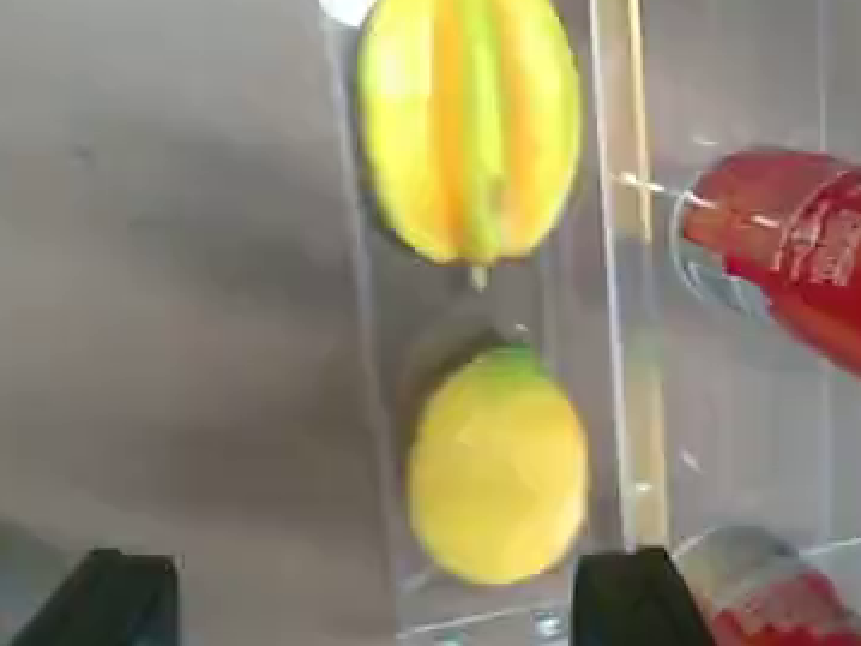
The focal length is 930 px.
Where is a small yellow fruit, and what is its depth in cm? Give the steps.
Location: (495, 467)
Opposite edges: (497, 349), (497, 584)
Size in the image = 584 - 349 = 235 px
Physical size ≈ 8.3 cm
Distance = focal length × physical size / size in the image = 930 × 8.3 / 235 = 32.8 cm
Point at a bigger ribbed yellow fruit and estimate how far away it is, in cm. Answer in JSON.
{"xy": [471, 106], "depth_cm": 27.7}
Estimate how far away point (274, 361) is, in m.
0.349
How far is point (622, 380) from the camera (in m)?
0.378
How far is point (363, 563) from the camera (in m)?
0.372
